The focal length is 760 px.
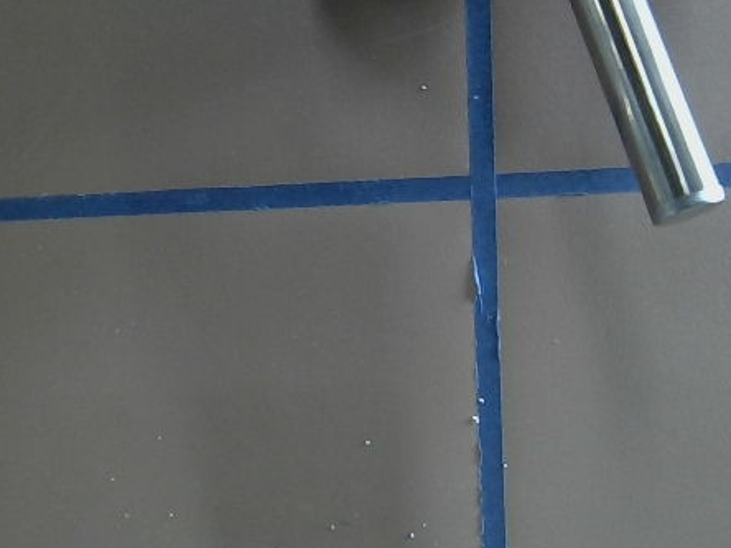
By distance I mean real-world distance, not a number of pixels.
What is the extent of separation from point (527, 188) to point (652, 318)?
7.2cm

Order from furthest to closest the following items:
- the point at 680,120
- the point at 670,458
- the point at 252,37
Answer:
the point at 252,37
the point at 670,458
the point at 680,120

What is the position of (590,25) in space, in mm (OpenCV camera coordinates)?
(60, -66, 202)

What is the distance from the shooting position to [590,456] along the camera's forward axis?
303 millimetres

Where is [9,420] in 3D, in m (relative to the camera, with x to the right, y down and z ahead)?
(-0.155, 0.064, 0.343)

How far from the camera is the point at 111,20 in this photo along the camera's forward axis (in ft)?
1.089

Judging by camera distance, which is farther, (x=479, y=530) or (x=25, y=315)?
(x=25, y=315)

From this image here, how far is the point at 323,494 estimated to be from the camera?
32.1 cm

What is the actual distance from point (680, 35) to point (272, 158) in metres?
0.171

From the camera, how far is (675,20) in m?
0.295

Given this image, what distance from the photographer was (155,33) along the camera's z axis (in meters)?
0.329

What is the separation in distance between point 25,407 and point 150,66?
15.7 cm

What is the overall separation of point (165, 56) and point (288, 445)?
171mm

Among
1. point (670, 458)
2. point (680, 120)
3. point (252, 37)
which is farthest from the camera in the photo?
point (252, 37)

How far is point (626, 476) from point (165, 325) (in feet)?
0.663

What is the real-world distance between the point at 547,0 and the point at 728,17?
2.78 inches

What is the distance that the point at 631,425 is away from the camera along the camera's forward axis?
300 millimetres

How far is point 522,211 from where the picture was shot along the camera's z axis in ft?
1.002

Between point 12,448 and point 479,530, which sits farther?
point 12,448

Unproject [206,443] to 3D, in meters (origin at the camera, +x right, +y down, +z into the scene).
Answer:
(-0.068, 0.072, 0.329)

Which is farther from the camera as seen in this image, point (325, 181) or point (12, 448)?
point (12, 448)

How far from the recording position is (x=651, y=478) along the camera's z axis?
0.980ft

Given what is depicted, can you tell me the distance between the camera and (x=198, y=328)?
328 mm
